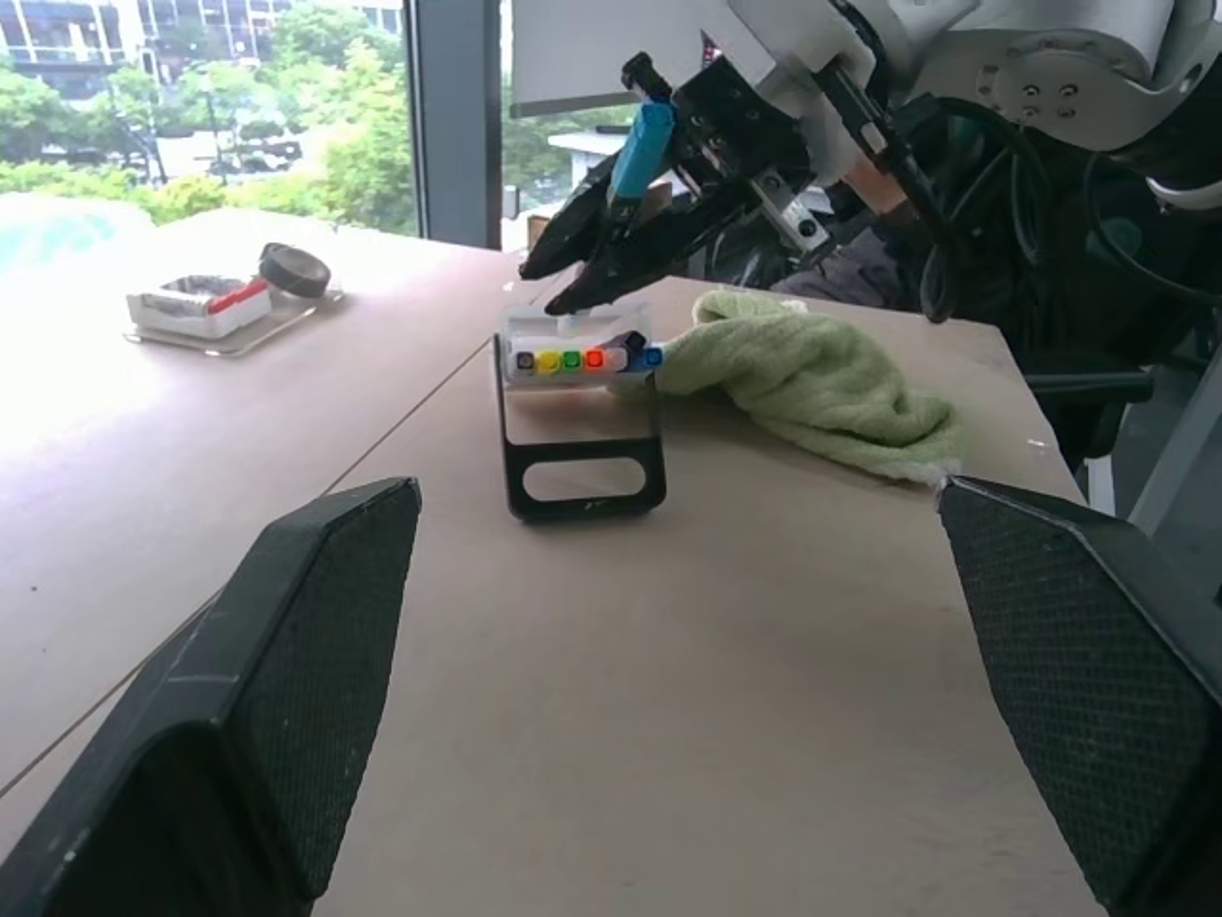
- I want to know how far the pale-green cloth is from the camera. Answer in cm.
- 42.5 cm
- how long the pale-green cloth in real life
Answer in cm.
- 16.2 cm
